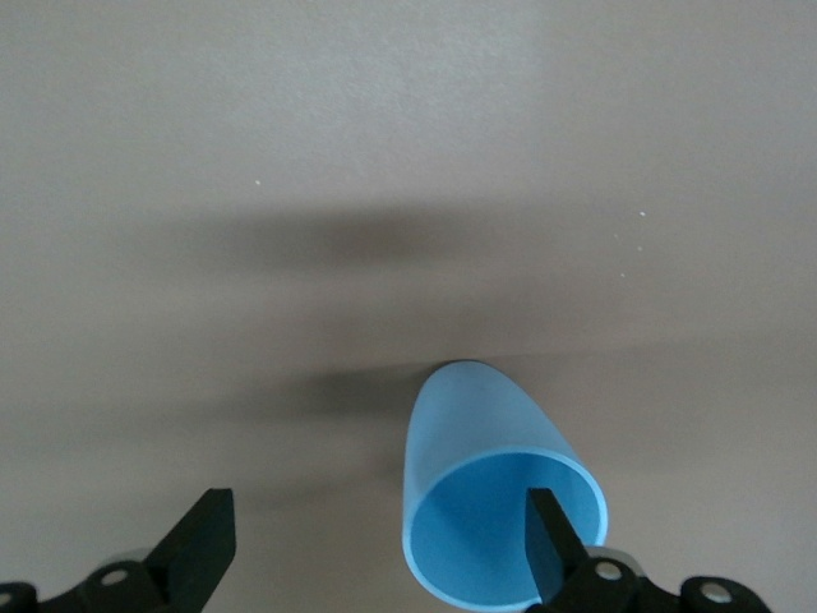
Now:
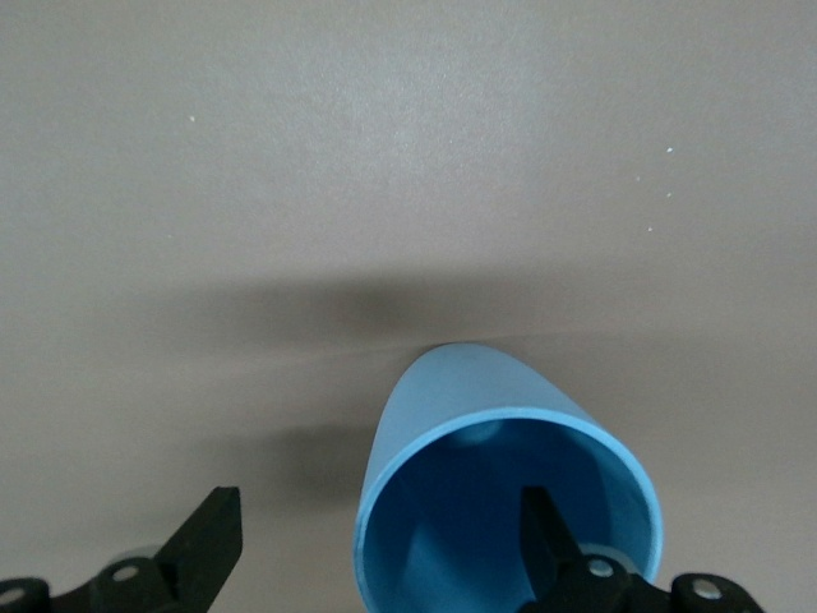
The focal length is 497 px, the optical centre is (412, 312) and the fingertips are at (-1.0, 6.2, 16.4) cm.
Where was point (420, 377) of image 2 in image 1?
[439, 401]
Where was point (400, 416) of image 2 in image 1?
[424, 442]
